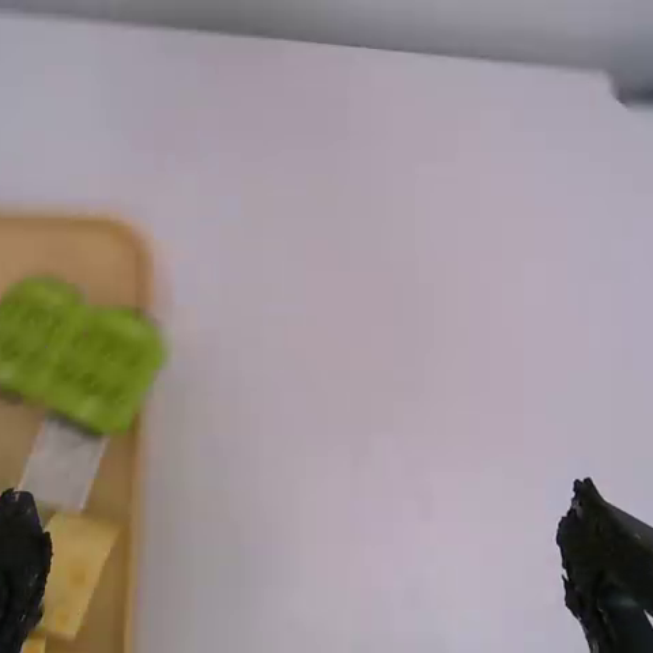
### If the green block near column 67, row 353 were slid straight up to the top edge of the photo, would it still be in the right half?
no

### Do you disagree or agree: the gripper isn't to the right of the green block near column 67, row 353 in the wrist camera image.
disagree

